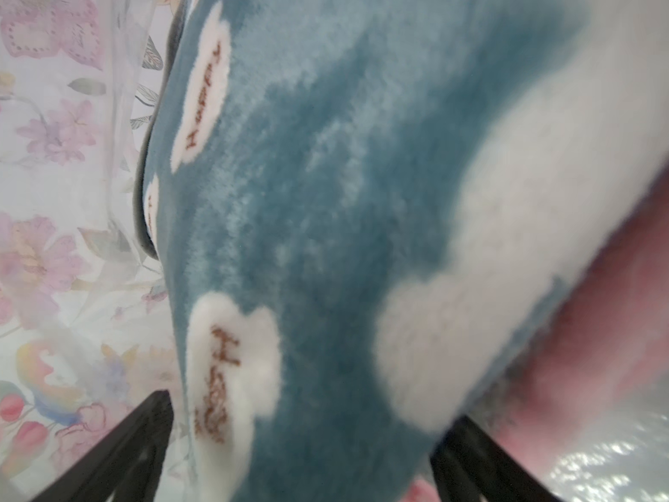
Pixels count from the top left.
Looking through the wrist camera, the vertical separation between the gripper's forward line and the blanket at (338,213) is 65 millimetres up.
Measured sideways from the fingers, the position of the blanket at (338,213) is 9 millimetres to the right.
